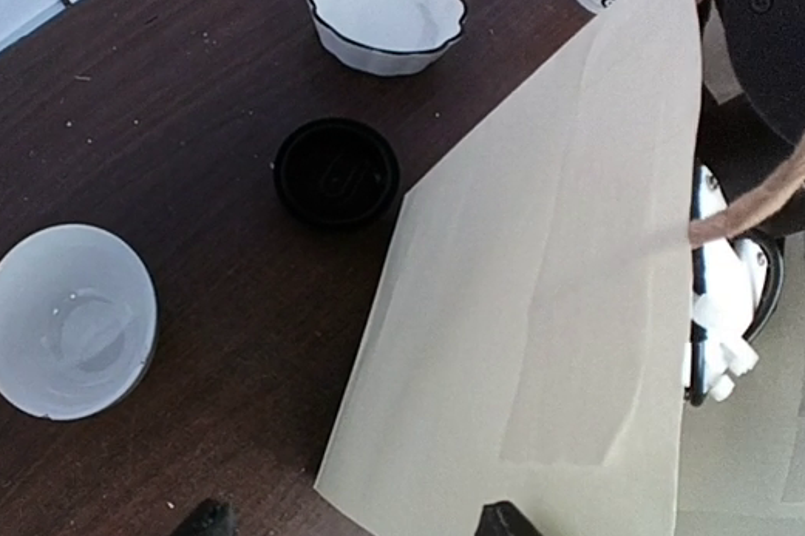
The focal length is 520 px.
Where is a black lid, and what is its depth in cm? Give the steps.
Pixel: (336, 170)
Edge pixels: (274, 173), (399, 173)
Span in the image = 399 - 274 = 125 px
True span ≈ 9.0 cm
Distance from the camera = focal length * true span / span in the image = 520 * 9.0 / 125 = 37.4 cm
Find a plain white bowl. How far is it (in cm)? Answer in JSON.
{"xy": [68, 301], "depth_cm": 30.8}
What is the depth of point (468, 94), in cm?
43.7
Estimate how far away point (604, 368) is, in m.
0.090
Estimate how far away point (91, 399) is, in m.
0.265
